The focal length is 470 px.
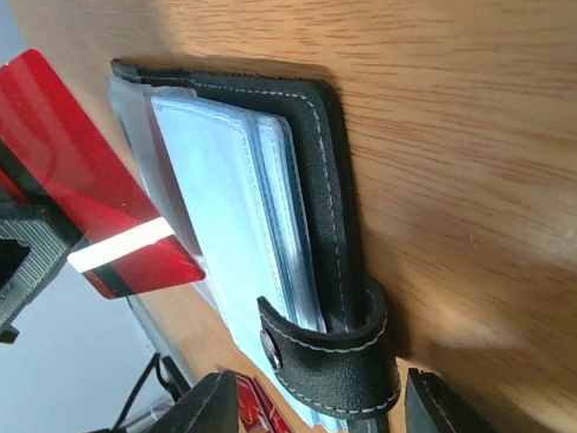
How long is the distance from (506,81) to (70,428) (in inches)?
35.69

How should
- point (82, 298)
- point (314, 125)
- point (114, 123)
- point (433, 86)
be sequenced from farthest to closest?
point (82, 298), point (114, 123), point (314, 125), point (433, 86)

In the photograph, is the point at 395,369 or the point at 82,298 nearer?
the point at 395,369

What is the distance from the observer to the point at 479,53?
56mm

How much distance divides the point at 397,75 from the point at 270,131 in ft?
0.102

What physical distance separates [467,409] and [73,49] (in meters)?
0.296

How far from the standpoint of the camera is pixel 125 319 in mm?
772

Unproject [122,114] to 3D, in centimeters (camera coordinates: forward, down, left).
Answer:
(19.2, -4.1, 6.6)

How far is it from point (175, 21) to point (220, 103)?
0.039 metres

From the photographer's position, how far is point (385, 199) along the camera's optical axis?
8.4cm

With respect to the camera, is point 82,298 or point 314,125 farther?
point 82,298

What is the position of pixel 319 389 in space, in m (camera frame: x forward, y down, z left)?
(0.094, 0.035, -0.006)

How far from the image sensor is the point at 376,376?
0.091 m

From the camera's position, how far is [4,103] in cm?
14.3

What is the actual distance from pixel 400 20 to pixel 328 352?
6.0 cm

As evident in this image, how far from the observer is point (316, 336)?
0.091 m

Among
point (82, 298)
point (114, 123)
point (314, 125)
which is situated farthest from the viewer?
point (82, 298)

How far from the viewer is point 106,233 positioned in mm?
166

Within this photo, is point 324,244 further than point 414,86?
Yes

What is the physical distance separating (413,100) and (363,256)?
0.129 feet

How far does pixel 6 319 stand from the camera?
0.189m

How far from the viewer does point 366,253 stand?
0.317 ft

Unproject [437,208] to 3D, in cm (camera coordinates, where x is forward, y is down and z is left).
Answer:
(7.3, -0.1, -2.4)
